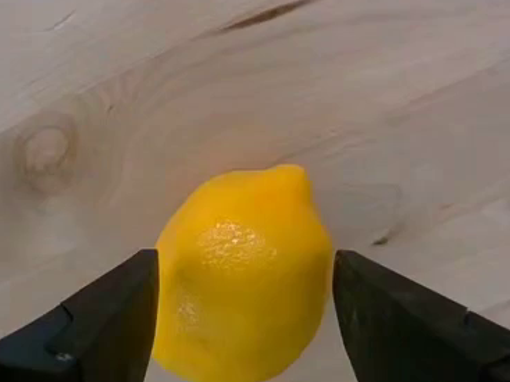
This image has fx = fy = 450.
sideways offset of the yellow lemon seen at (245, 282) from fingertips	Right by 3 mm.
in-hand camera vertical offset from the gripper axis to the yellow lemon seen at (245, 282)	Down by 4 mm.
